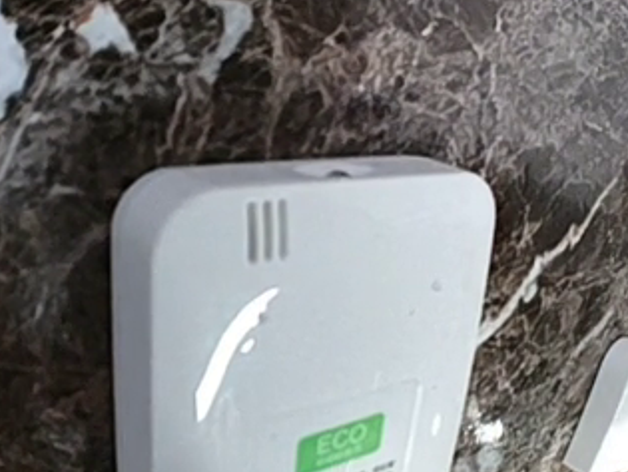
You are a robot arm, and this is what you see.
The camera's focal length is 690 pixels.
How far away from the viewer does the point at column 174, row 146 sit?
approx. 8.5 cm
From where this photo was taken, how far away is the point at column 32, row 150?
approx. 7.5 cm
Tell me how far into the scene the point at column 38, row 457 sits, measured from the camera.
approx. 8.5 cm
